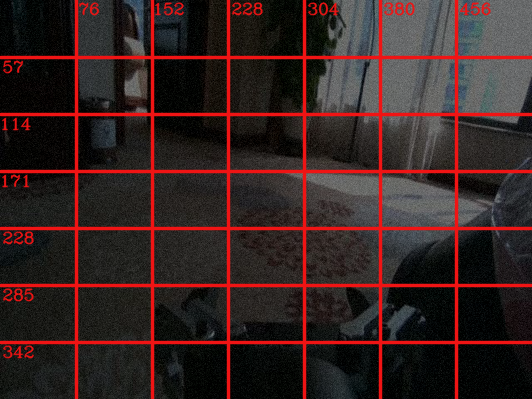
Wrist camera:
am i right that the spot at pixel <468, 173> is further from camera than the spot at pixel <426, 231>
Yes
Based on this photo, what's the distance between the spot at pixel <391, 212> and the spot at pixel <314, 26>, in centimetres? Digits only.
148
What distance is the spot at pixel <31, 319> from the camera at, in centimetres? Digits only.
56
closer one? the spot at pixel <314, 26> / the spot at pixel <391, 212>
spot at pixel <391, 212>
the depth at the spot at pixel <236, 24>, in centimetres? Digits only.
249
